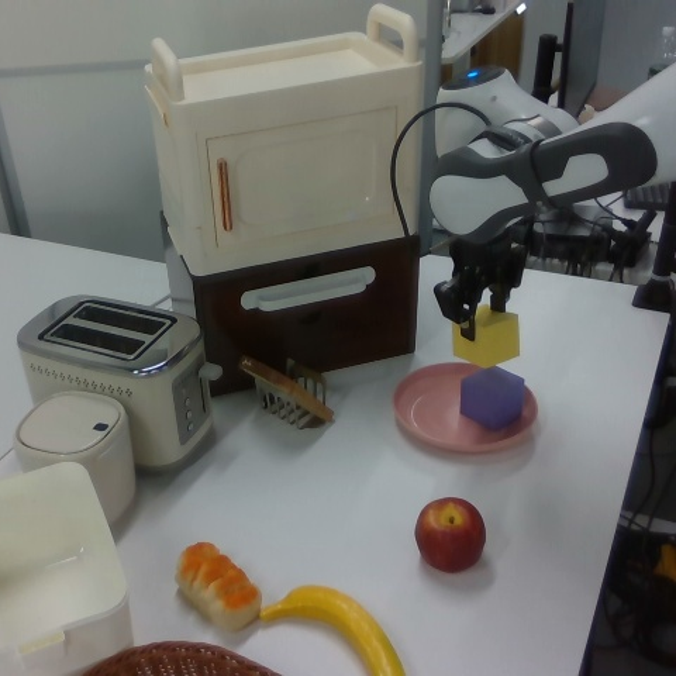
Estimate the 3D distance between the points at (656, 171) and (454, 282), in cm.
37.5
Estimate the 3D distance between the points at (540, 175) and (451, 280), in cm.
30.5
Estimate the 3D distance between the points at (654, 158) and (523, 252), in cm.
40.3
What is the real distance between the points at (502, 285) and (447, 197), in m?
0.278
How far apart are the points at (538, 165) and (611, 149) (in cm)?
7.3
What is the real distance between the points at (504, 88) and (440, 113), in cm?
7.5
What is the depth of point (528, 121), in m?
0.901
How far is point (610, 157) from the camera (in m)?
0.734
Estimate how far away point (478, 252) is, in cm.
105.1
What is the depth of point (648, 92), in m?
0.719
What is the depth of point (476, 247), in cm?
104.7
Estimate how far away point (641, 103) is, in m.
0.718
